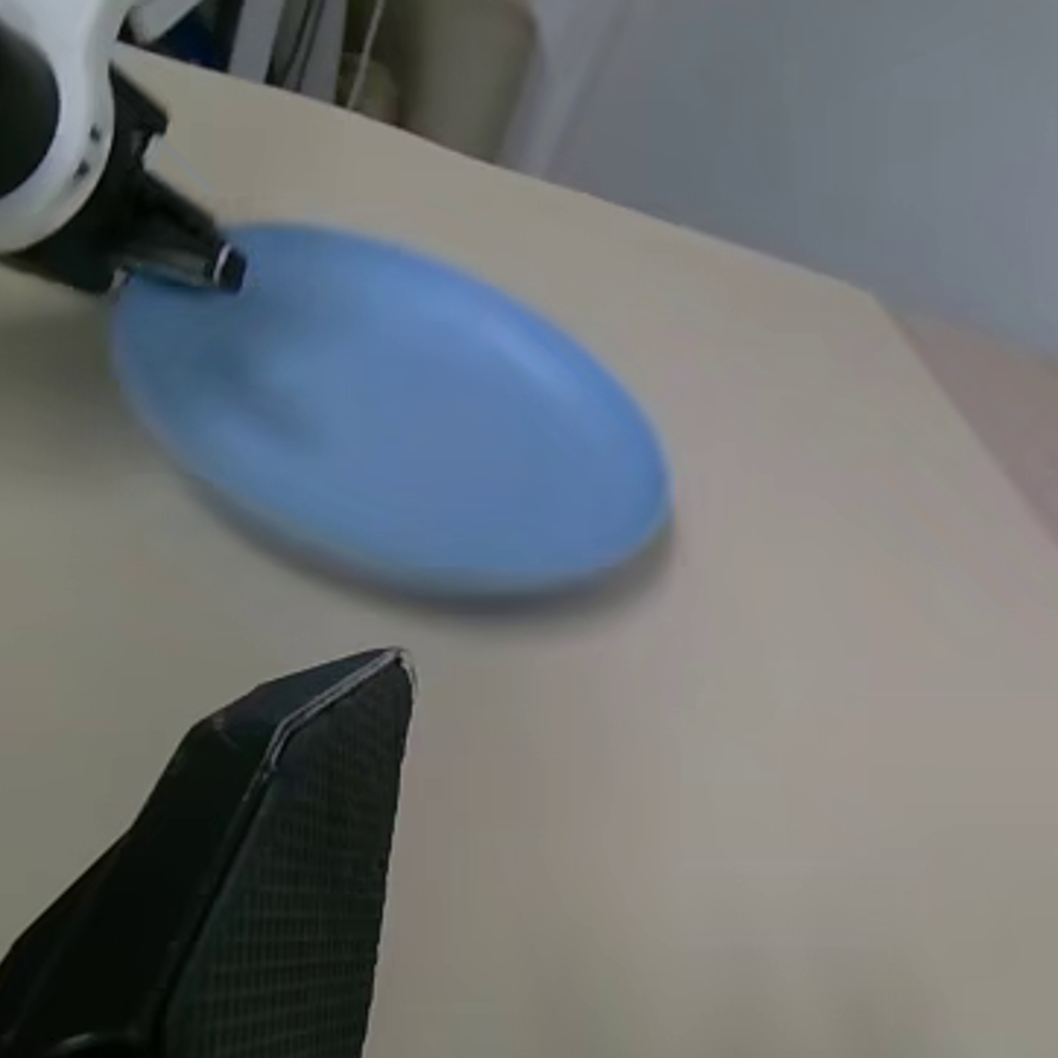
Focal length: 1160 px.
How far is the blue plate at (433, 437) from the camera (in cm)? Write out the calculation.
True span ≈ 19.3 cm
Opposite edges: (128, 284), (643, 542)
Apparent span = √((643 − 128)² + (542 − 284)²) = 576 px
Distance = focal length × true span ÷ apparent span = 1160 × 19.3 ÷ 576 = 38.9 cm
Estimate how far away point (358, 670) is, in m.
0.093
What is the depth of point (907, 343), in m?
0.747
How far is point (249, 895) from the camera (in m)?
0.066
